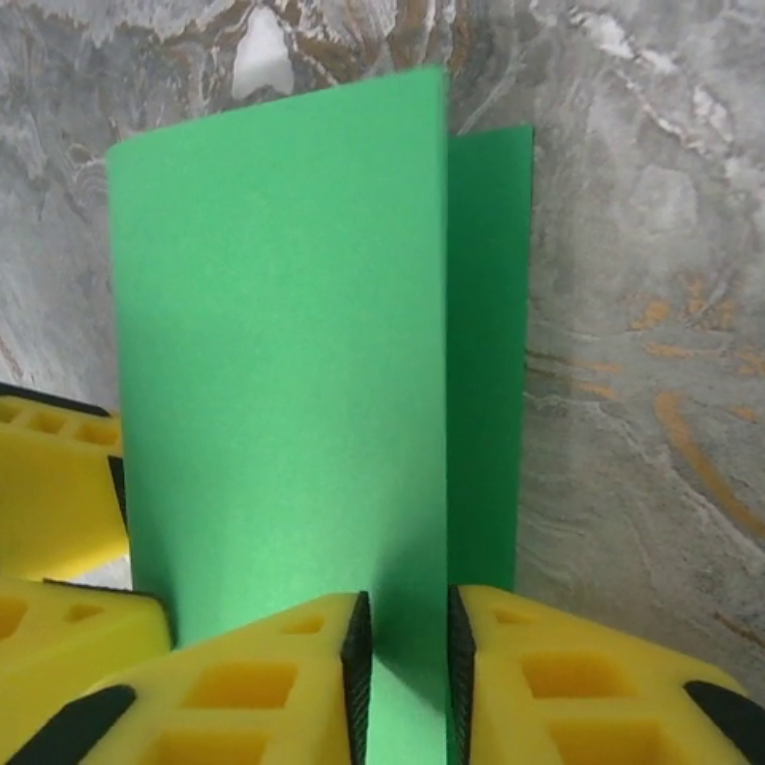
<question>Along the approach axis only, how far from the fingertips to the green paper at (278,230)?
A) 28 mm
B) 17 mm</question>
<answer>A</answer>
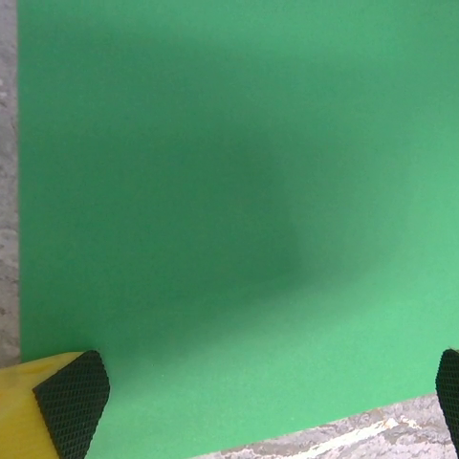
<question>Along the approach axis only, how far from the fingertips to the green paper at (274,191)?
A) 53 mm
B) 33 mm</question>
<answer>B</answer>
